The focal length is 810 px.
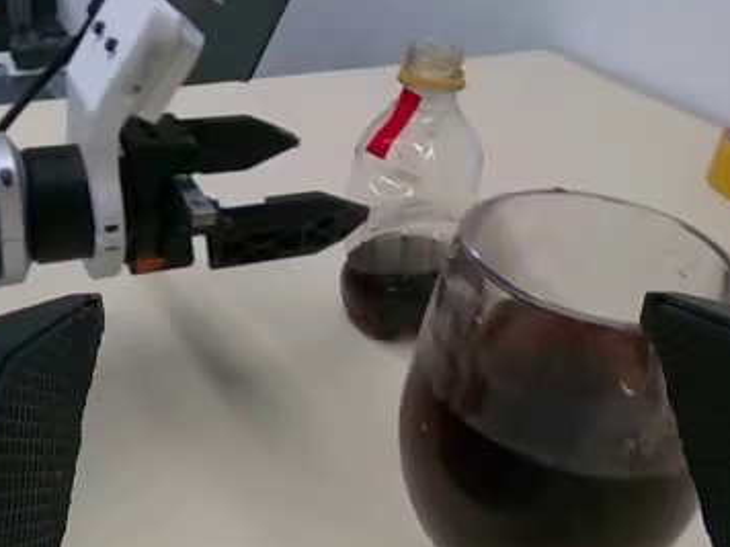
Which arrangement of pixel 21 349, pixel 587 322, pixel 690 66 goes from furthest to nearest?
1. pixel 690 66
2. pixel 587 322
3. pixel 21 349

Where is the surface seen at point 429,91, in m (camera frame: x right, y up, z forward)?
(0.028, 0.079, 0.355)

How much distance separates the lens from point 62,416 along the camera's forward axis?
0.08 meters

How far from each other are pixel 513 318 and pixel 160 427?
0.21 metres

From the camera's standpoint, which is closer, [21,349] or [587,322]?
[21,349]

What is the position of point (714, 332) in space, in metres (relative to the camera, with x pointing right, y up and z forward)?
(0.038, -0.006, 0.092)

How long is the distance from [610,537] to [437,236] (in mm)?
219

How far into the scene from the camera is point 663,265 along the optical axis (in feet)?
0.62

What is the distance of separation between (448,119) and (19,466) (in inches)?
12.18

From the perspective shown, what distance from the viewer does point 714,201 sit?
0.61m

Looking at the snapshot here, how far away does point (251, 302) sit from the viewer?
1.373 ft

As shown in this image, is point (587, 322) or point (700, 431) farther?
point (587, 322)

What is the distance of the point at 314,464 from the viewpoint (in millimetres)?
336

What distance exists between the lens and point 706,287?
0.18m

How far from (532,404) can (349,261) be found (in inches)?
9.52

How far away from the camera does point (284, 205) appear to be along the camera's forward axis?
1.103 feet

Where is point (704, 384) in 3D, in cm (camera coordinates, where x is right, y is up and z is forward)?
(3.8, -1.2, 9.5)

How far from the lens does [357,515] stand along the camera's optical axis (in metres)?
0.32

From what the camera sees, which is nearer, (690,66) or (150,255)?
(150,255)

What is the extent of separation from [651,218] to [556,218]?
0.84 inches

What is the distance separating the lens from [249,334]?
398 mm

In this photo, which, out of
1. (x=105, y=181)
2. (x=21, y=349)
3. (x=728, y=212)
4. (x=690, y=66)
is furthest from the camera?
(x=690, y=66)

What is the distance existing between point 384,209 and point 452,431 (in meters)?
0.20
